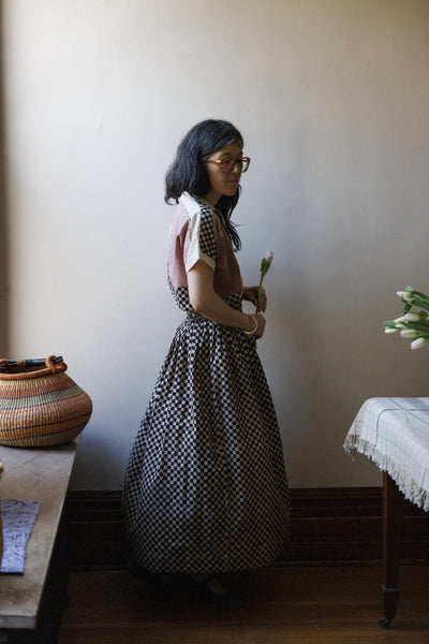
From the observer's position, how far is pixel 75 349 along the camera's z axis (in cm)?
254

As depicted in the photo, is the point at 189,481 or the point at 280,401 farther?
the point at 280,401

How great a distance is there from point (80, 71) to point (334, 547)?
2028 mm

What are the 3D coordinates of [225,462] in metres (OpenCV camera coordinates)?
(0.04, 0.44, 2.13)

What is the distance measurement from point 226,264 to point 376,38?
3.59ft

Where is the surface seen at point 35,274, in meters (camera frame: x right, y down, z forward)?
(-0.66, -0.18, 2.52)

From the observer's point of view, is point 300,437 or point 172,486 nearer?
point 172,486

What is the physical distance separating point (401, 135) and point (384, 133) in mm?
67

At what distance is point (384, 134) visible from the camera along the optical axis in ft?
8.47

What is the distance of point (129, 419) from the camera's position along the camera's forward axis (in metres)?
2.58

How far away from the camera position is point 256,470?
2156 millimetres

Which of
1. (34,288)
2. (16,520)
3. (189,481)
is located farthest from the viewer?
(34,288)

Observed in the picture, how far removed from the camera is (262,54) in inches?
99.0

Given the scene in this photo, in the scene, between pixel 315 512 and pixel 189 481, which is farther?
pixel 315 512

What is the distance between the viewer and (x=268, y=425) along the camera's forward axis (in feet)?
7.57

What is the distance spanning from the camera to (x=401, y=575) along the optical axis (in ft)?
8.43

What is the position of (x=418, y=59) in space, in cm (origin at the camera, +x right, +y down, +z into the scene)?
(77, -98, 256)

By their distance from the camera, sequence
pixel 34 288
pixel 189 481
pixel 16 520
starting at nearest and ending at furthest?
pixel 16 520 < pixel 189 481 < pixel 34 288

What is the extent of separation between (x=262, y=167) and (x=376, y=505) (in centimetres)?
138

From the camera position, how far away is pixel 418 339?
5.55 feet

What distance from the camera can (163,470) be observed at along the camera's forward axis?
7.05 ft

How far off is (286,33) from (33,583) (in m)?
2.07

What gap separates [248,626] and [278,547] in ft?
0.88
